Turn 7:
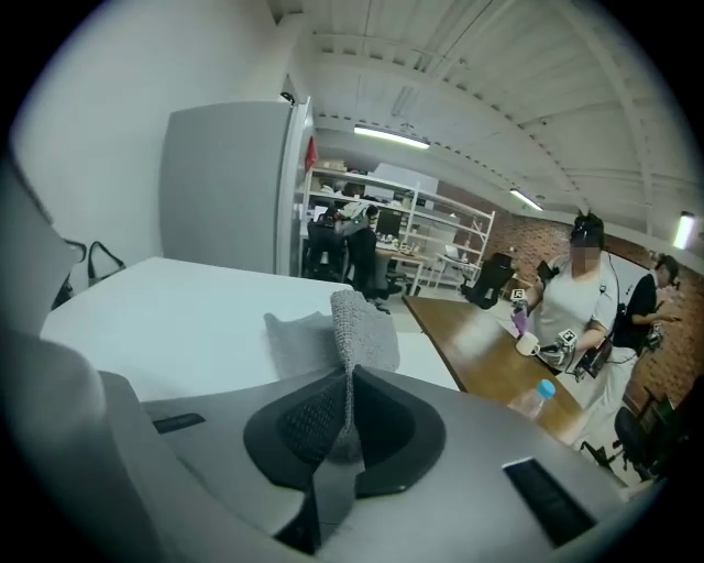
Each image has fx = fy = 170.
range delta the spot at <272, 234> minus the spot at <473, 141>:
-1.54 m
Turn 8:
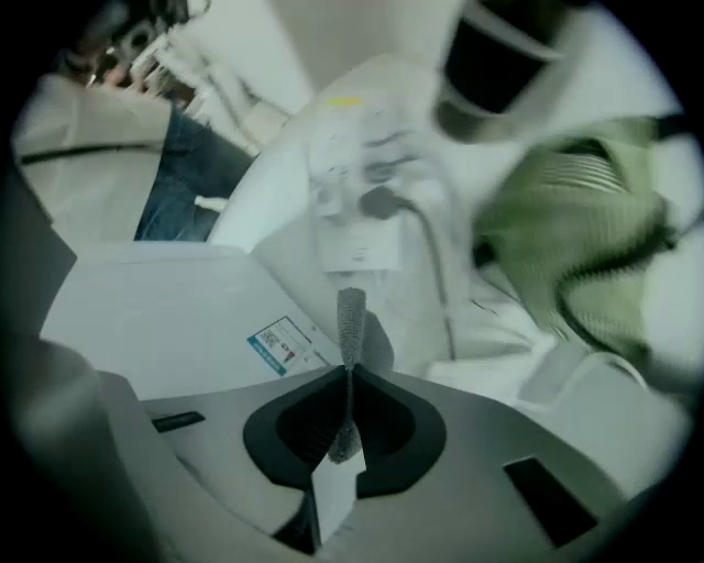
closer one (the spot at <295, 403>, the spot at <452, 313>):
The spot at <295, 403>
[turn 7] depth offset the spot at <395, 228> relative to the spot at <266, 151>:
2.35 m
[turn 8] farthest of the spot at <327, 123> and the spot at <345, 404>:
The spot at <327, 123>
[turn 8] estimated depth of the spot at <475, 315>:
0.23 m
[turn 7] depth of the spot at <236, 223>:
0.51 m
